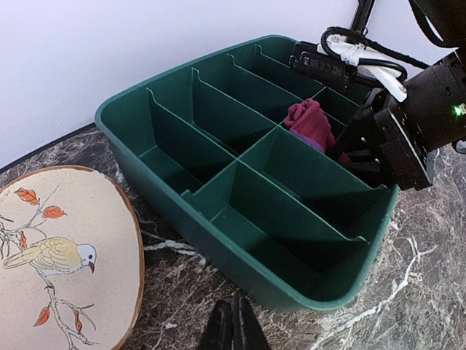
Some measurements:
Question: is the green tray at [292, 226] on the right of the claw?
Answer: yes

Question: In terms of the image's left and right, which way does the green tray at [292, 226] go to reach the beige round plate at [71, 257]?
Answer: left

